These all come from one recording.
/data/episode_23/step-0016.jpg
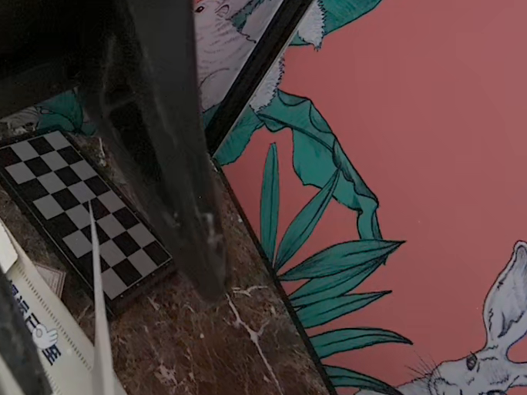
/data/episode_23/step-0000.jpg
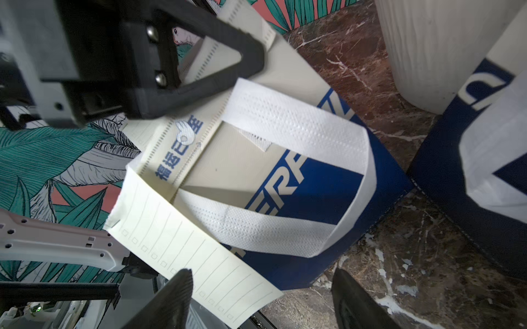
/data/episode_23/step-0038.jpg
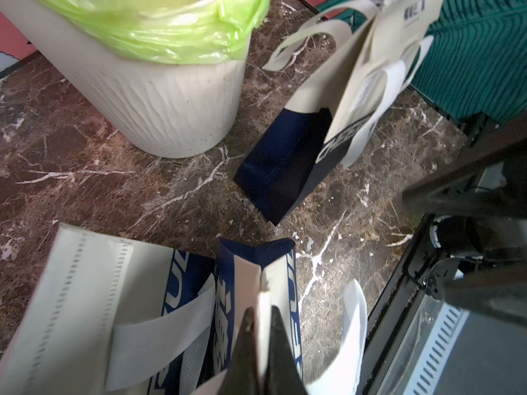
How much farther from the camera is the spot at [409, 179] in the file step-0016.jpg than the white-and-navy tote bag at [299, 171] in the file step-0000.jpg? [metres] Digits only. 0.61
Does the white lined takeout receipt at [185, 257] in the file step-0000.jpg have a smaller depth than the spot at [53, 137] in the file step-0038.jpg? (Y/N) Y
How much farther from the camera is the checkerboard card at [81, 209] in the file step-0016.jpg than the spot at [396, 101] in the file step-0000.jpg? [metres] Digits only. 0.34
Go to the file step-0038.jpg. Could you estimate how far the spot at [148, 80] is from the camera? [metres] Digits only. 0.19
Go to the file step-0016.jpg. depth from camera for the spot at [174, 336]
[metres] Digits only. 0.66
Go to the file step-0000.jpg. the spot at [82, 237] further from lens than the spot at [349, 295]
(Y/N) Y
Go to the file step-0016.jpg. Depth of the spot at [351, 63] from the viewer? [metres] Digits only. 0.82
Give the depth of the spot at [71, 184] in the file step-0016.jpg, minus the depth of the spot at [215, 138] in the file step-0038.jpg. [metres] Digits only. 0.32
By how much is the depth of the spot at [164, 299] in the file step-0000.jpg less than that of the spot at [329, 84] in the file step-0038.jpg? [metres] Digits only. 0.11
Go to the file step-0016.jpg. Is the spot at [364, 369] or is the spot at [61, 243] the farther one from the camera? spot at [364, 369]
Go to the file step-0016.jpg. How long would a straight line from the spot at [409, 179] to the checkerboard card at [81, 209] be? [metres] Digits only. 0.43
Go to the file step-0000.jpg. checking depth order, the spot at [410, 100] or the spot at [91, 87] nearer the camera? spot at [91, 87]
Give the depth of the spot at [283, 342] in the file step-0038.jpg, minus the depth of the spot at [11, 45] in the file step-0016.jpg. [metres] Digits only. -0.05
